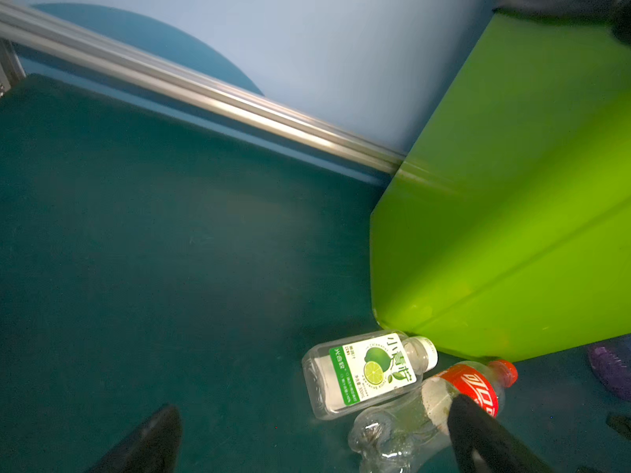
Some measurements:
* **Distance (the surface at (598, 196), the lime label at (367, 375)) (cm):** 21.6
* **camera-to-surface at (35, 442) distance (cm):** 18.0
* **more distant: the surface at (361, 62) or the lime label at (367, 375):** surface at (361, 62)
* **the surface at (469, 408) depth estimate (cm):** 8.0
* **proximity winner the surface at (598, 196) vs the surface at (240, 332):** surface at (598, 196)
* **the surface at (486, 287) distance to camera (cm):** 24.6
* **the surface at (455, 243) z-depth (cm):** 24.3
